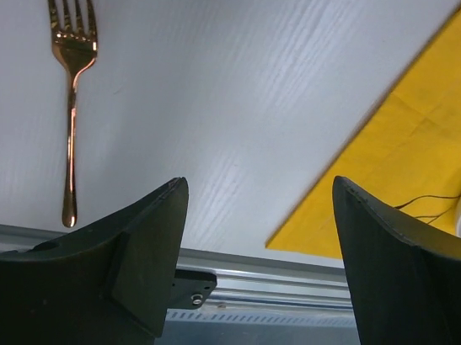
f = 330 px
side shift to align with the dark metal fork: Left: 106 mm.
end effector lateral offset to the yellow cloth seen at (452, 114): Right: 155 mm.
the dark metal fork range from camera: 185 mm.
fingertip approach distance the yellow cloth: 108 mm.
